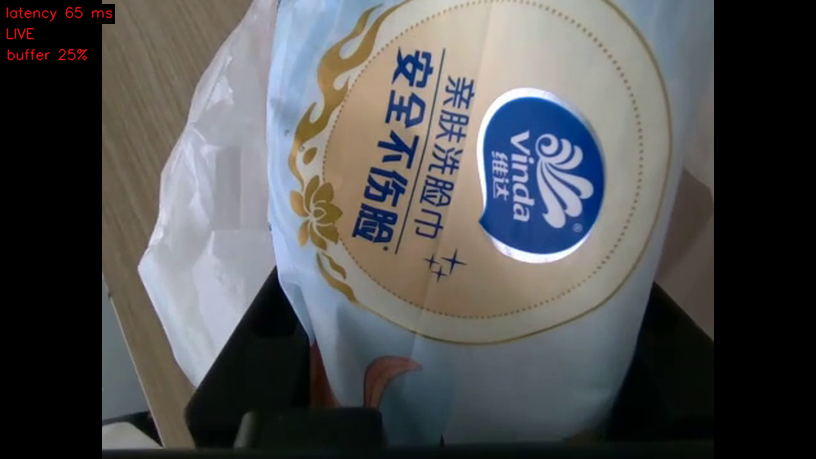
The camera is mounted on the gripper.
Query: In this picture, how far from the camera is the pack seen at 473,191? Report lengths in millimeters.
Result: 69 mm
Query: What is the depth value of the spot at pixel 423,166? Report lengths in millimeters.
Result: 69 mm
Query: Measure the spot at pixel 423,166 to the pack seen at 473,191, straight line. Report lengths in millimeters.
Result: 9 mm
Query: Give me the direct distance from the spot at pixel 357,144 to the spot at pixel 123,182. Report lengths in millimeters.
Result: 255 mm
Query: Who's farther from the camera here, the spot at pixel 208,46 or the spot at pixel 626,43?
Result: The spot at pixel 208,46
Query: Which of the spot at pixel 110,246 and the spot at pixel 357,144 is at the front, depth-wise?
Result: The spot at pixel 357,144
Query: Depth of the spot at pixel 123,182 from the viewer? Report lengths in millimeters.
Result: 260 mm
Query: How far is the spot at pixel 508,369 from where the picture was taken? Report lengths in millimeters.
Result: 72 mm
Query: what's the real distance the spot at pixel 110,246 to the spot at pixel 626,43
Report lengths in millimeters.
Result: 282 mm
